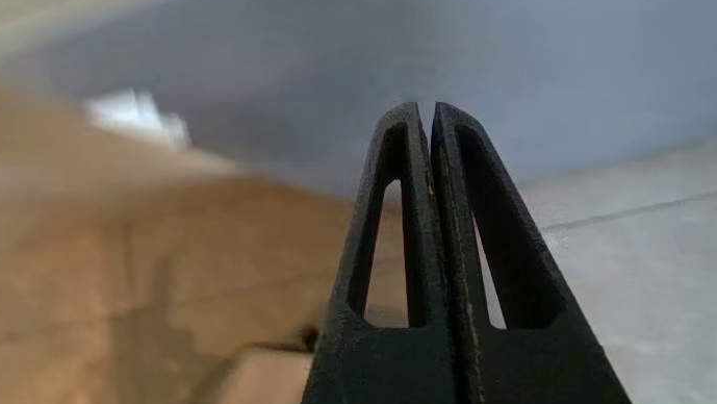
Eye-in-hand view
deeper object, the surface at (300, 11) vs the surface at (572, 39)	The surface at (572, 39).
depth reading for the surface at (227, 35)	331 millimetres.
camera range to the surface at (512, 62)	437 millimetres.
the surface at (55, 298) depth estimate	1196 millimetres.
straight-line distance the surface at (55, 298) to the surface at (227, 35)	1014 millimetres.
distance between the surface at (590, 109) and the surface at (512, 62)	193 millimetres.
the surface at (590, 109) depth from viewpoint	597 millimetres.
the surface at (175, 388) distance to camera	1107 millimetres.
